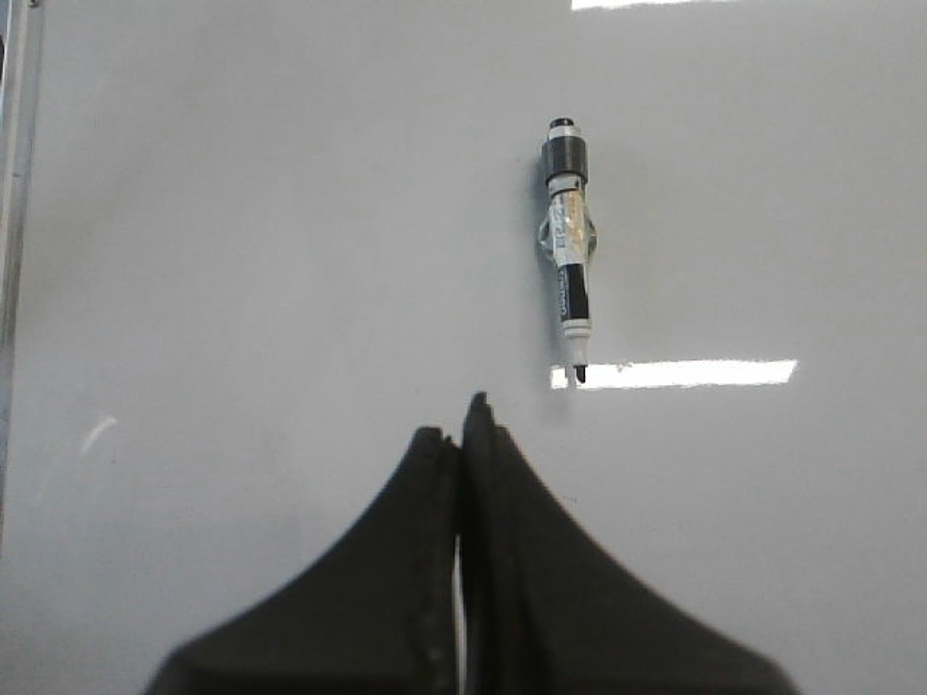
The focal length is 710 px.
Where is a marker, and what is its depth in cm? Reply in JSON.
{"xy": [569, 241], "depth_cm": 35.4}
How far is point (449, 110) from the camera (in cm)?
39.7
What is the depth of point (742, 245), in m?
0.37
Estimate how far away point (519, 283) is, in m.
0.38
